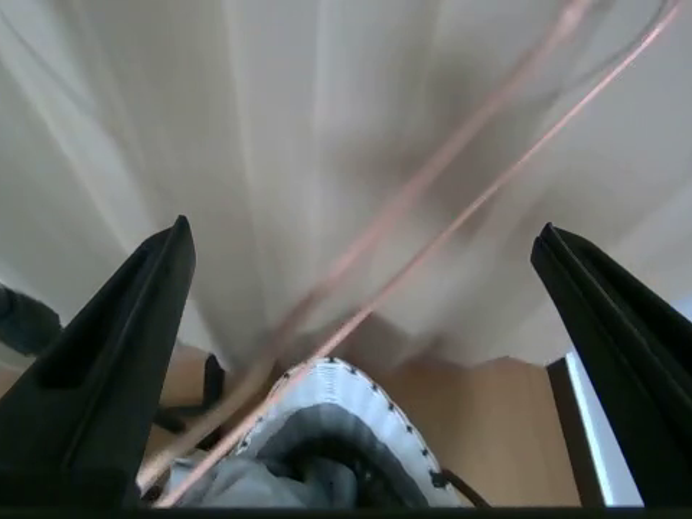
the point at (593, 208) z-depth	606 millimetres.
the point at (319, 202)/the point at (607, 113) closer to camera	The point at (607, 113).
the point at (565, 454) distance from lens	1121 millimetres.
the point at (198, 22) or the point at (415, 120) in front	The point at (198, 22).
